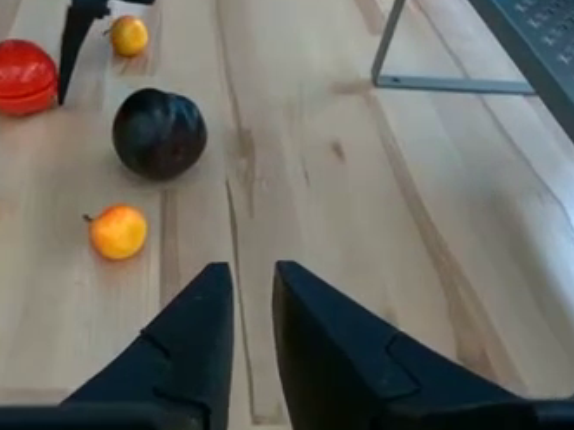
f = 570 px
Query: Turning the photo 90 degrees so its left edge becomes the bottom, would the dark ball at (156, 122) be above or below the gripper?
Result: below
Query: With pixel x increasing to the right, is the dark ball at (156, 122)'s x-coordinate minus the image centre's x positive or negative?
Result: negative
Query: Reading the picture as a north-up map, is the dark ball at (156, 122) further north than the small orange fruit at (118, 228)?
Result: yes
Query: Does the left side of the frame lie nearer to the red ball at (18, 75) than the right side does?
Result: yes
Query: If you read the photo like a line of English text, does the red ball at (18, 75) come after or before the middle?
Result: before
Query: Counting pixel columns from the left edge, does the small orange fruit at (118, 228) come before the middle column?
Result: yes
